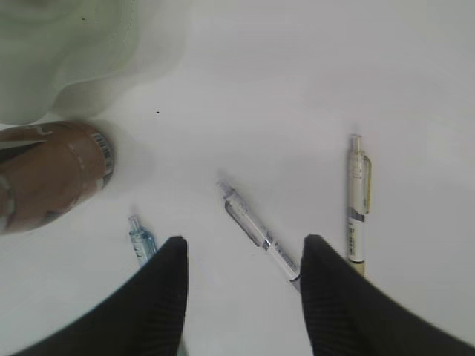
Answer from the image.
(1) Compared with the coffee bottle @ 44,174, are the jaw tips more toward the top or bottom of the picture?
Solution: bottom
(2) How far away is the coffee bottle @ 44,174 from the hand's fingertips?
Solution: 126mm
